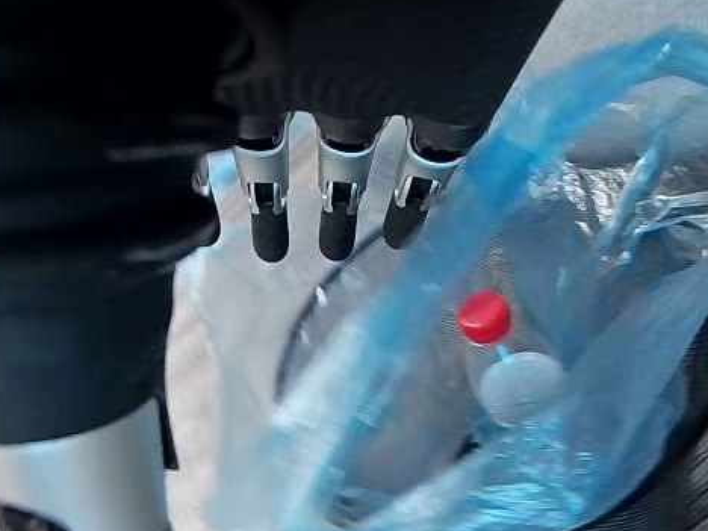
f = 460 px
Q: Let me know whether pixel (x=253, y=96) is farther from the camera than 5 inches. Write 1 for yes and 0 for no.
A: 0
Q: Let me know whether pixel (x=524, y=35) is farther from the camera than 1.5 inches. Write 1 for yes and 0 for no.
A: 1
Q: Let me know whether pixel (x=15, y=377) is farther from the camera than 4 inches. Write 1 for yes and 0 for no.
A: 0
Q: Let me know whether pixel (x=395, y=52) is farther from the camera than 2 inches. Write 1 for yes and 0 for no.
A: 1
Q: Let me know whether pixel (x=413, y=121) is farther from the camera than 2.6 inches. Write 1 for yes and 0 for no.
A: 1
